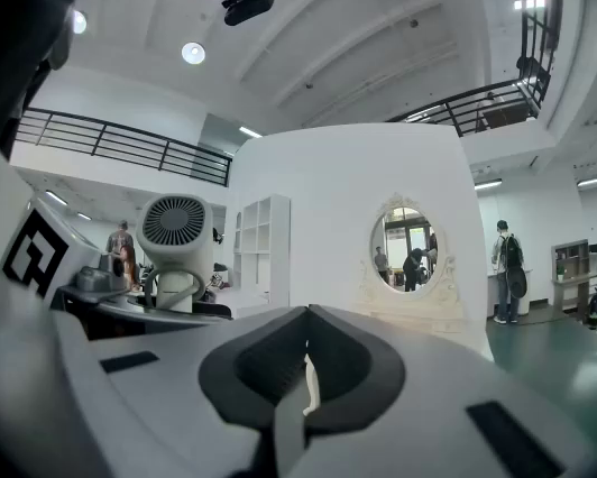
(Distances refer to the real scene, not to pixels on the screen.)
The spot at pixel (322, 249) from the spot at pixel (238, 233), distance?
Answer: 1.4 m
the spot at pixel (293, 303) further from lens than the spot at pixel (389, 76)
Return a boolean.
Answer: False
Please compute the straight-line distance between the spot at pixel (423, 200) and the spot at pixel (389, 76).
Answer: 4.8 m
Along the viewing direction, how far away is the spot at pixel (238, 233)?
Answer: 2.3 m
how far is it the spot at pixel (191, 89) to the spot at pixel (230, 262)
Answer: 4.6 m
Is it the case that the spot at pixel (322, 249) is closer to the camera than the spot at pixel (230, 262)? Return a boolean.
Answer: True
